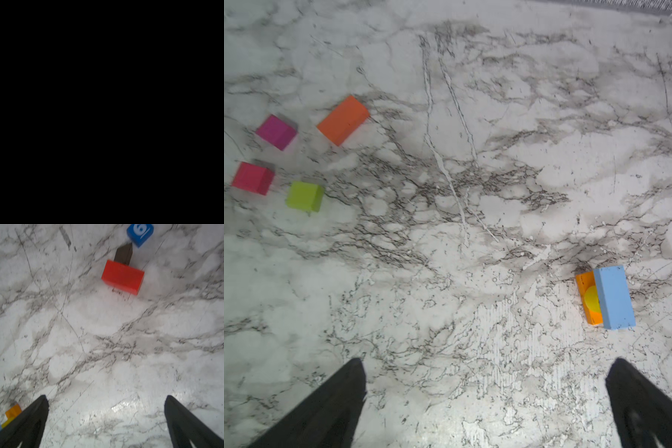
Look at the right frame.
Can you see if the light blue block @ column 614, row 297 is left of the fingertips?
A) Yes B) No
Answer:
B)
In 3D, how far are the fingertips from the orange base block @ column 584, row 280?
A) 250 millimetres B) 72 millimetres C) 134 millimetres
Answer:
A)
Moving forward 200 millimetres along where it's aimed, does the hand stay short of the light blue block @ column 614, row 297?
A) No B) Yes
Answer:
A)
